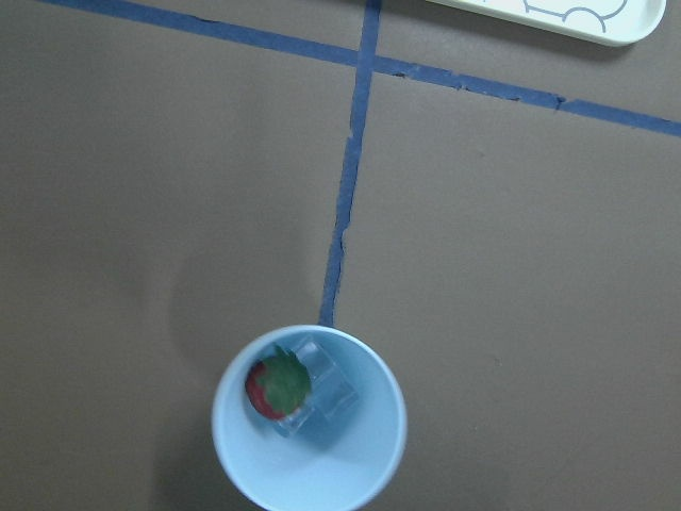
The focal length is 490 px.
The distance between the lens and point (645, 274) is 32.3 centimetres.
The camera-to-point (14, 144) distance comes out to 26.5 centimetres.
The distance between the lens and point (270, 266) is 28.5 centimetres.
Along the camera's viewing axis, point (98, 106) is 27.2 centimetres out.
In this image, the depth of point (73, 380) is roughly 26.8 centimetres.
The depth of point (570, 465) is 31.3 centimetres.
